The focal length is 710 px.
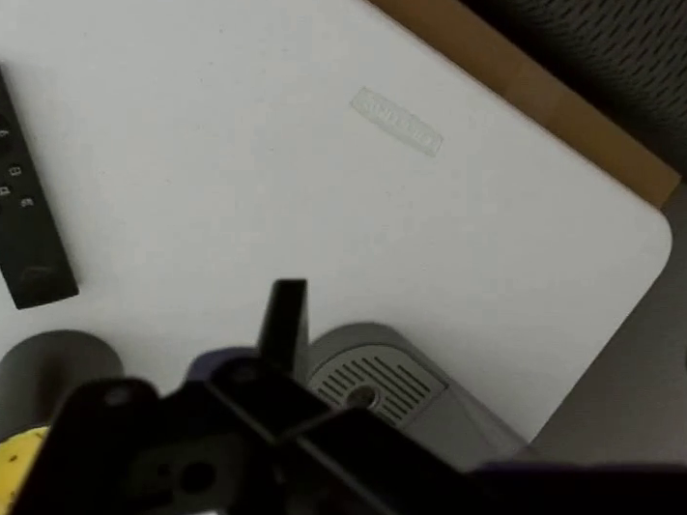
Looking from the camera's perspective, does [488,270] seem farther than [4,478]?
Yes

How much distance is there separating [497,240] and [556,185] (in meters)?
0.062

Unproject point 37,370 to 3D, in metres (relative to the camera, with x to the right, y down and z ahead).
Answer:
(-0.186, 0.069, 0.445)

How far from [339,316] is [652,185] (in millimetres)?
291

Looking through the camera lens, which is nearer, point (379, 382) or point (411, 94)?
point (411, 94)

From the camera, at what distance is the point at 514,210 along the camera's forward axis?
1.791 feet

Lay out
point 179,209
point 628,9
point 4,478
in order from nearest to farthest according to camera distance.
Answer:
point 4,478 → point 179,209 → point 628,9

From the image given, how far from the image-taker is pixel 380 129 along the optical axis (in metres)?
0.486

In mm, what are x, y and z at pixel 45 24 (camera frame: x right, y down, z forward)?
(-168, -132, 405)

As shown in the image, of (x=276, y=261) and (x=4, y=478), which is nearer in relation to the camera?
(x=4, y=478)

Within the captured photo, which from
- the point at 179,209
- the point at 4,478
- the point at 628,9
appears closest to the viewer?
the point at 4,478

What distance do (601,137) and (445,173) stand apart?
0.465 feet

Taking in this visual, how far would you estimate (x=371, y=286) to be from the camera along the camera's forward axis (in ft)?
1.771

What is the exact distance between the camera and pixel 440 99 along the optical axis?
488 mm

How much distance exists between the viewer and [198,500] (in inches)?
4.61

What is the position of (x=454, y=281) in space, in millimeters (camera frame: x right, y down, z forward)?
(88, 19, 560)

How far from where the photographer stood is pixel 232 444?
11.3 cm

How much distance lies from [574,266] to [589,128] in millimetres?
117

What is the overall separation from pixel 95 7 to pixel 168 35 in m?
0.042

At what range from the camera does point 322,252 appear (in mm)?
515

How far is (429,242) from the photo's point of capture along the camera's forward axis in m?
0.537

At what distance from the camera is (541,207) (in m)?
0.552

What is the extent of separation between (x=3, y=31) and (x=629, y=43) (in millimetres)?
453
